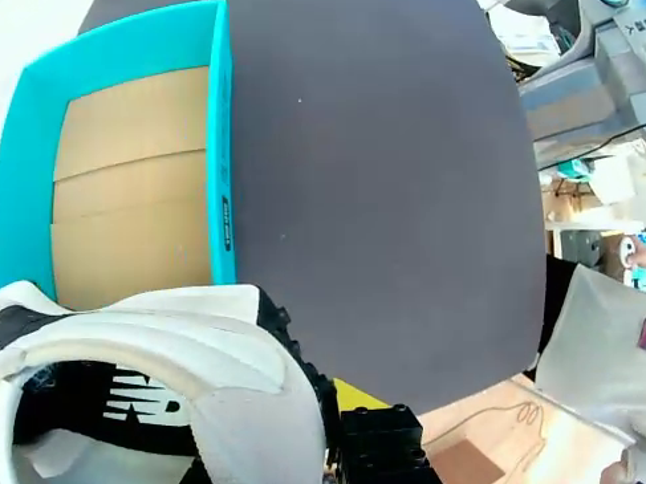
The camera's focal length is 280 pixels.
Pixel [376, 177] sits 395 mm from the camera.
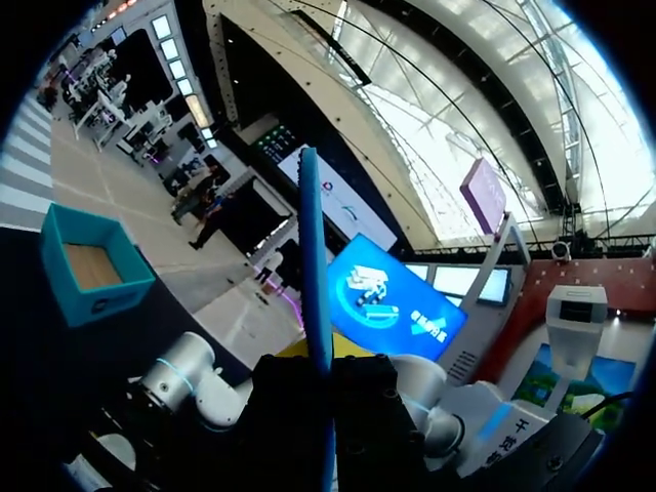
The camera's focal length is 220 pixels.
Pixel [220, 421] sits 280 mm from the camera.
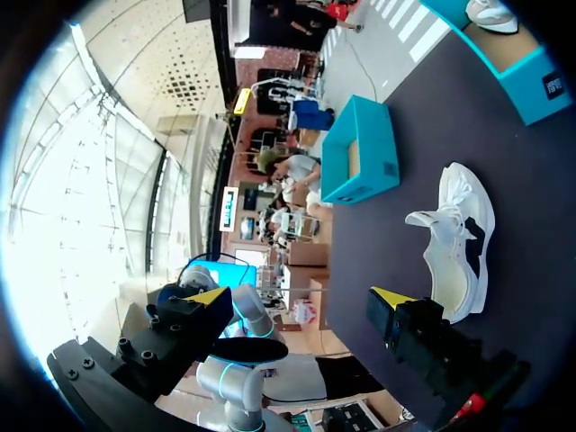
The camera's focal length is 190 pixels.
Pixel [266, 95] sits 4940 mm from the camera.
